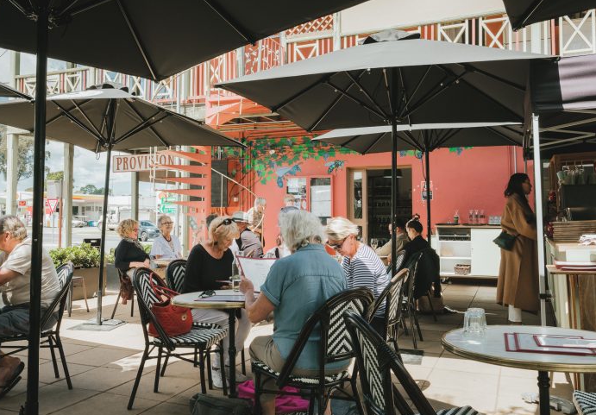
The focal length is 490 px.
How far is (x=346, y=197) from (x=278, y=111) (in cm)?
605

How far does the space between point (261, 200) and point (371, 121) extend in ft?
7.70

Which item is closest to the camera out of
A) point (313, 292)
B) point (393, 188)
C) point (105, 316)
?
point (313, 292)

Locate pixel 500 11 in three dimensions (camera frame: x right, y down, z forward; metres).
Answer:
(3.38, -3.26, 8.16)

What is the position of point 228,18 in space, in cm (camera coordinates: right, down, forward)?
(-45, -121, 314)

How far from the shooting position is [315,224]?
290 cm

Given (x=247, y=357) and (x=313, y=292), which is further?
(x=247, y=357)

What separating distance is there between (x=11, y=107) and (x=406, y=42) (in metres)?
4.44

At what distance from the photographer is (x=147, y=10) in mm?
3209

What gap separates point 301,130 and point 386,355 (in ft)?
31.8

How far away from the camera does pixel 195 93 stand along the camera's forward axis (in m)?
11.2

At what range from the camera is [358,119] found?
5.68m

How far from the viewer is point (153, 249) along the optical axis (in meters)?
7.22

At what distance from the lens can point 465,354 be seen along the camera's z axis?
6.73ft

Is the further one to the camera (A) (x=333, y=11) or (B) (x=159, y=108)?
(B) (x=159, y=108)

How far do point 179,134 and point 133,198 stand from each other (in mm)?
8811

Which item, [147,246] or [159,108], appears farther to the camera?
[147,246]

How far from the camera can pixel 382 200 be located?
37.6 feet

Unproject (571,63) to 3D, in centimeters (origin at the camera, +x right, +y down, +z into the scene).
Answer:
(177, -93, 317)

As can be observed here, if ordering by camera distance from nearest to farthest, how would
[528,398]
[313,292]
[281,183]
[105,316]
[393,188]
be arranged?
[313,292]
[528,398]
[393,188]
[105,316]
[281,183]

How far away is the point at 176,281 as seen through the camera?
4.61m

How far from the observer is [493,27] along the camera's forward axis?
11.3m

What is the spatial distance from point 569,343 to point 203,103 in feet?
31.9
